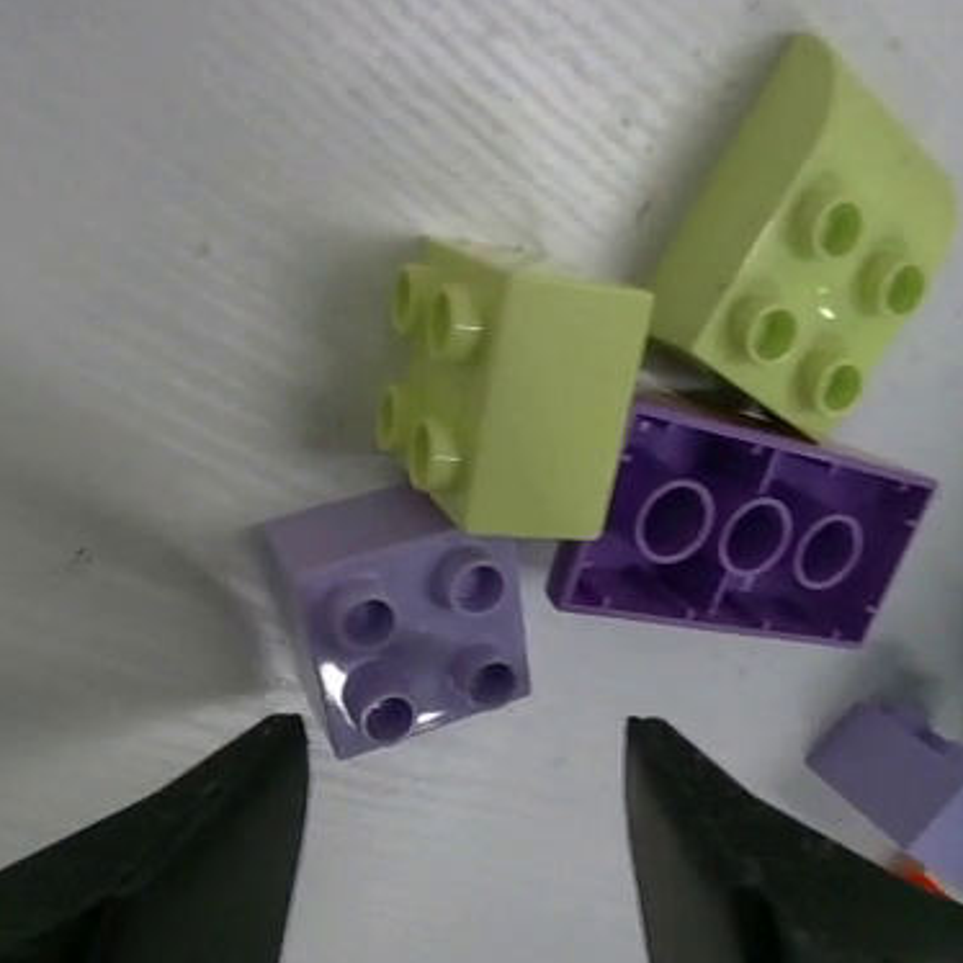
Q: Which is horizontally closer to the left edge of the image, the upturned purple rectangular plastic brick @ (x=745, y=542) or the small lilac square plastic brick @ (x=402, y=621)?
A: the small lilac square plastic brick
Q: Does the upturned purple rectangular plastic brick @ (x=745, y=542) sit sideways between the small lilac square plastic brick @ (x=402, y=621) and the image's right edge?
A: yes
